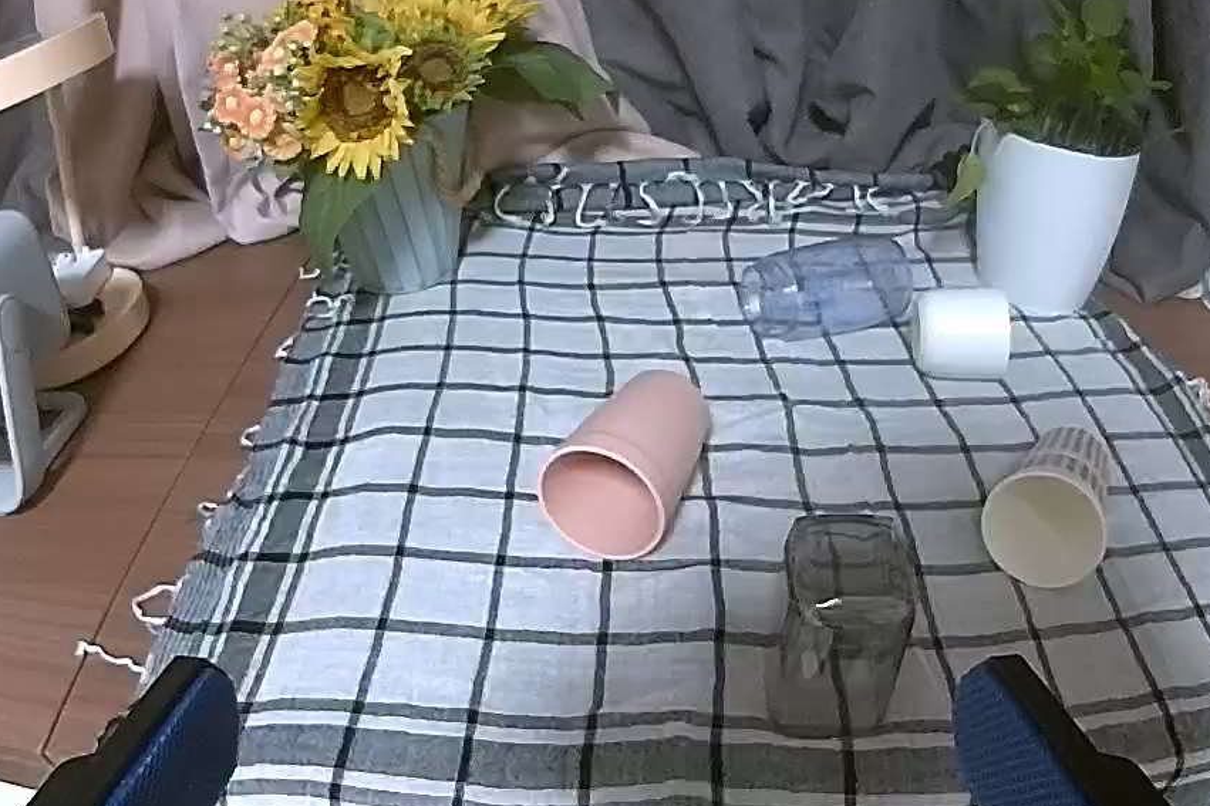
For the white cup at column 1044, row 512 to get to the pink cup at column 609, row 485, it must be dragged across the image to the left.
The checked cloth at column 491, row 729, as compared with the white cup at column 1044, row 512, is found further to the left in the image.
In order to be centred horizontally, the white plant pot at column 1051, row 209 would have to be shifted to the left.
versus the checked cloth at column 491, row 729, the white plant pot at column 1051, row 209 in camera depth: farther
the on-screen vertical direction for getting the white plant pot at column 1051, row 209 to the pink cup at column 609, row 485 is down
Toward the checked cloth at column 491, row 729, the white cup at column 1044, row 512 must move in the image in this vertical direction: down.
